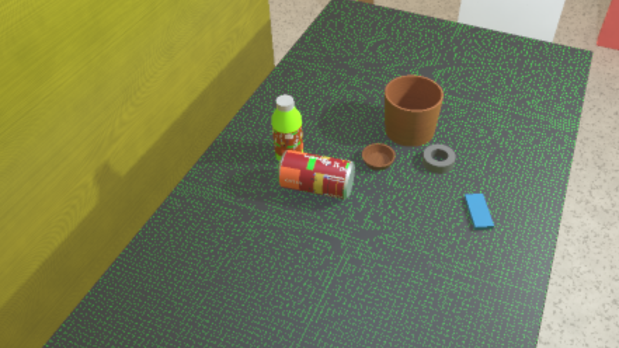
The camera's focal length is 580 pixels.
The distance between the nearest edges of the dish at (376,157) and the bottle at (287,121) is 11.0cm.
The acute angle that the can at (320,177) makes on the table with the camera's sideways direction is 16°.
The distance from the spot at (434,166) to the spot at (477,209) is 11.5cm.
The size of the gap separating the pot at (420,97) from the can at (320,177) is 12.5cm.
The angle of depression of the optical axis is 46°.
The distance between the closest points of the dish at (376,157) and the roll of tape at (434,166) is 5.1cm.
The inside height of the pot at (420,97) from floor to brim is 8.8cm.
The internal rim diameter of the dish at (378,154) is 5.4cm.
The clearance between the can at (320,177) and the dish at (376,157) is 3.8cm.
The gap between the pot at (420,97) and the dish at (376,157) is 2.9cm.
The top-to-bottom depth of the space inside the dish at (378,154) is 1.5cm.
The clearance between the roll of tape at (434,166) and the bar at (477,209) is 6.5cm.
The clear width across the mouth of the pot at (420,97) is 10.0cm.
